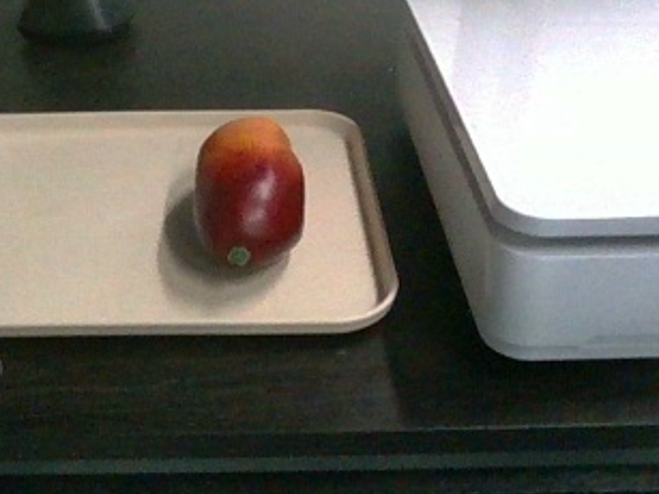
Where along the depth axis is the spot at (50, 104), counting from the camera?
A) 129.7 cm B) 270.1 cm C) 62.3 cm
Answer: C
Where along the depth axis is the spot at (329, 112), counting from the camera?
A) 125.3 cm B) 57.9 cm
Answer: B
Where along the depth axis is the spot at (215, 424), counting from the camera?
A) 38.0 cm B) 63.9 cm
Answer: A
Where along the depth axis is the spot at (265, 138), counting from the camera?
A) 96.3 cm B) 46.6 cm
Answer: B
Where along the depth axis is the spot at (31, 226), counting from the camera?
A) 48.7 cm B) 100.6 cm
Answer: A
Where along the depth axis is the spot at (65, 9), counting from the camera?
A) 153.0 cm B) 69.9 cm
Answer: B
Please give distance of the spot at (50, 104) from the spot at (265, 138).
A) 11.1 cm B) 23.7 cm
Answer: B
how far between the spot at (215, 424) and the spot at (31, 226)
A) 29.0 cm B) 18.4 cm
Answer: B
